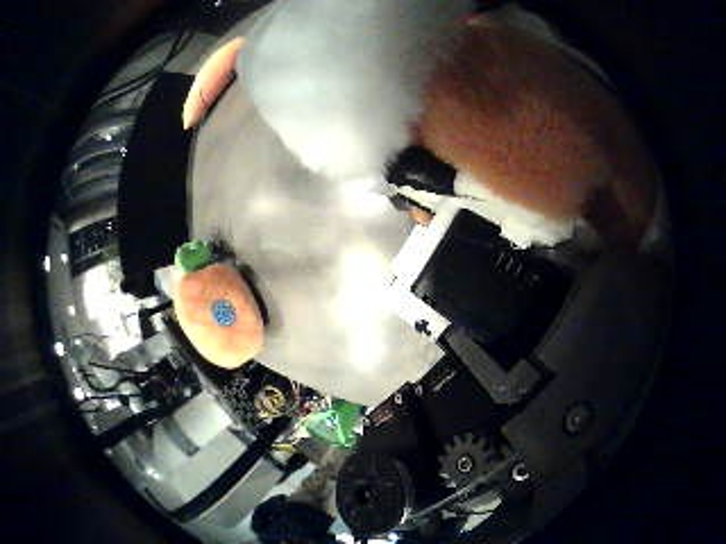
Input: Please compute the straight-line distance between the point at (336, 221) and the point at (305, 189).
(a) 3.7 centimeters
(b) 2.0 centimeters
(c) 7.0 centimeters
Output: a
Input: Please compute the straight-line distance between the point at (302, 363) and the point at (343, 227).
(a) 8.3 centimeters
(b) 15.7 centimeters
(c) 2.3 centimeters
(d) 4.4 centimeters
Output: b
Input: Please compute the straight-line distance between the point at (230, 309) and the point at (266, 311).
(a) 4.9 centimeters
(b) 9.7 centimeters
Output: a
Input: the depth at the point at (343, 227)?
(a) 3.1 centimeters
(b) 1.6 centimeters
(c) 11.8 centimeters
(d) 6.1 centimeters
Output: c
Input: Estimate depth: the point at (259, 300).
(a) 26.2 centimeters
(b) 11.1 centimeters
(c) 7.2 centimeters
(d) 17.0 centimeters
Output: d
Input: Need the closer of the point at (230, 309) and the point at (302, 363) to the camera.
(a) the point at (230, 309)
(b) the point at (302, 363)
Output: a
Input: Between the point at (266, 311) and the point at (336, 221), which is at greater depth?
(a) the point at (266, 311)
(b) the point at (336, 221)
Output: a
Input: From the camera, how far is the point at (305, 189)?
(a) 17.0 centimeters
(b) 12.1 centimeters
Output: b
